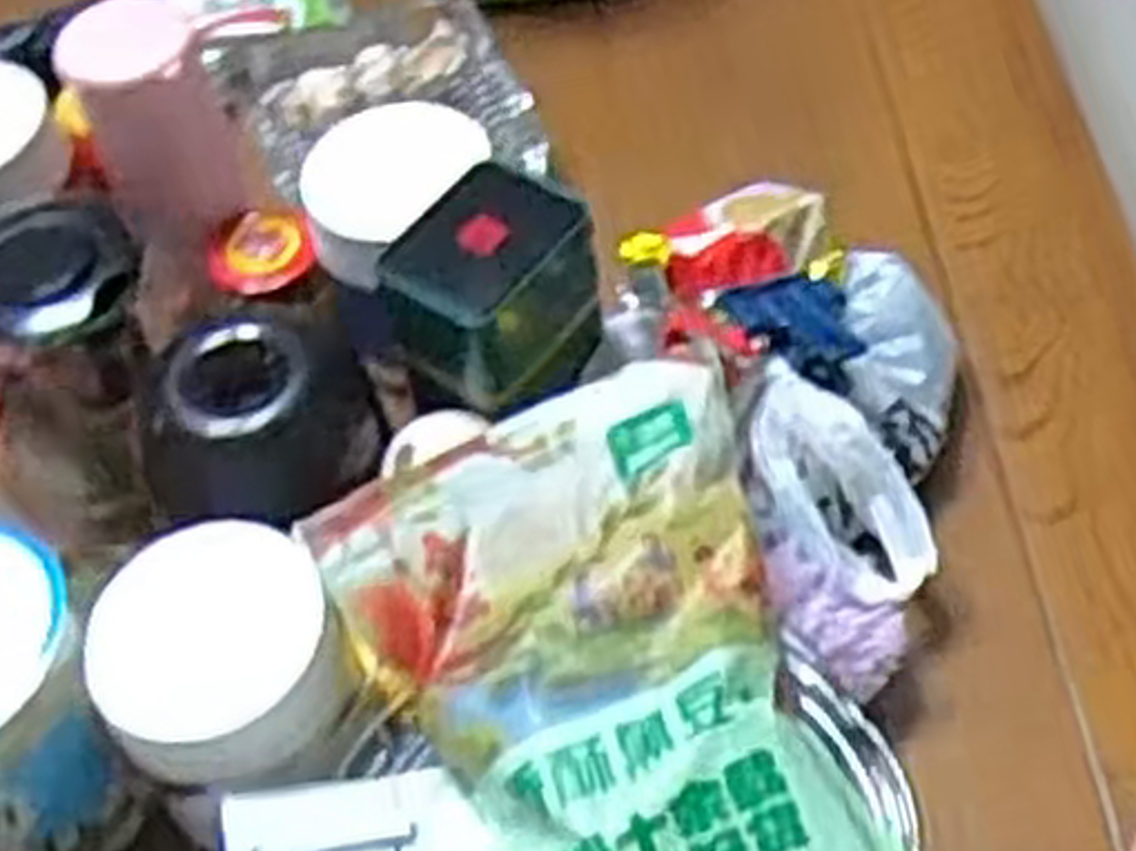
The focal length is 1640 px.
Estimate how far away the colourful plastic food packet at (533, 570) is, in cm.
65.5
